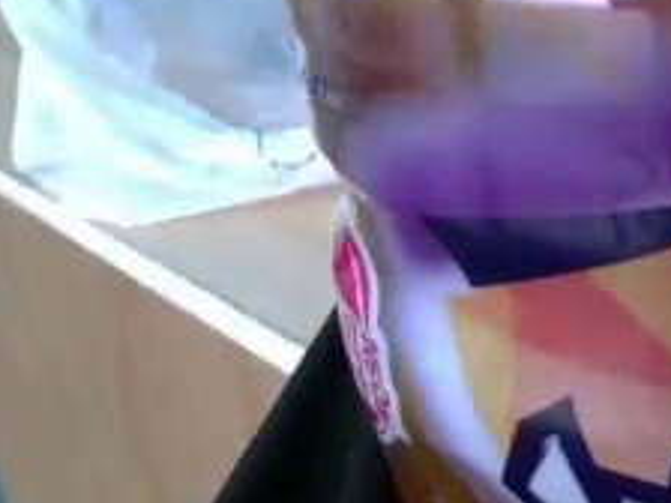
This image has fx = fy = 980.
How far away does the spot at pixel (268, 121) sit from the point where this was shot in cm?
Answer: 65.4cm
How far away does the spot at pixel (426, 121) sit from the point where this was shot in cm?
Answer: 6.6cm
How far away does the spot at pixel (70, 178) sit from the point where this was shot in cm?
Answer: 56.3cm
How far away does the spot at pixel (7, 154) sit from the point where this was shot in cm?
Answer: 67.6cm
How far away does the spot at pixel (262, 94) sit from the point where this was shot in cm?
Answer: 69.5cm
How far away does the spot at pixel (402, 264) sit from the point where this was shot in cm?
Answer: 7.4cm
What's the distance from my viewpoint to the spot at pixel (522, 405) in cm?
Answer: 7.1cm
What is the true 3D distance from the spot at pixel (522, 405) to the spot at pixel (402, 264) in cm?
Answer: 1.4cm
